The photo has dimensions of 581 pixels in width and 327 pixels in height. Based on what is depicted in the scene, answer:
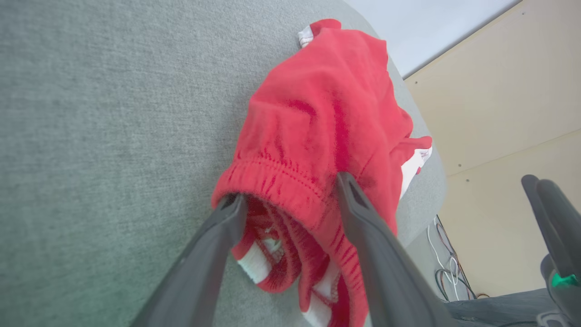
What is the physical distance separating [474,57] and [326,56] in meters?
1.234

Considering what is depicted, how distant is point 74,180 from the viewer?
0.275ft

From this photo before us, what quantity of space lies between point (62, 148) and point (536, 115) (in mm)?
1362

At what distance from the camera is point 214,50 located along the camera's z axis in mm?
149

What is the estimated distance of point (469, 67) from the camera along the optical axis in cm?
97.9

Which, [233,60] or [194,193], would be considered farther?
[233,60]

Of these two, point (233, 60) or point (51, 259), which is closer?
point (51, 259)

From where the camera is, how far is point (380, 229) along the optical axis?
2.94 inches

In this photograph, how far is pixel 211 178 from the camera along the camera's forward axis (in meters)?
0.123

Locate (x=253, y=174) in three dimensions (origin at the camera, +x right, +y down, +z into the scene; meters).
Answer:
(-0.017, 0.000, 0.099)

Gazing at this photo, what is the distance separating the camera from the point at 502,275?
1048mm

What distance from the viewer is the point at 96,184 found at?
0.289ft

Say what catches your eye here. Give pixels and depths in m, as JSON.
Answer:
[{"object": "waistband", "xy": [272, 176], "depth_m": 0.100}, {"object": "red shorts", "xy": [326, 104], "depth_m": 0.126}]

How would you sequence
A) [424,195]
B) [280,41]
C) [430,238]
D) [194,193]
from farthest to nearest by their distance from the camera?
[430,238] → [424,195] → [280,41] → [194,193]

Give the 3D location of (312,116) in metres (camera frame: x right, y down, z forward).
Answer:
(0.012, -0.031, 0.121)

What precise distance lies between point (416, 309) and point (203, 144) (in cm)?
11.9

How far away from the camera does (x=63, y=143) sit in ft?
0.275

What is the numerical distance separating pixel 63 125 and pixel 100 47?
0.147 ft
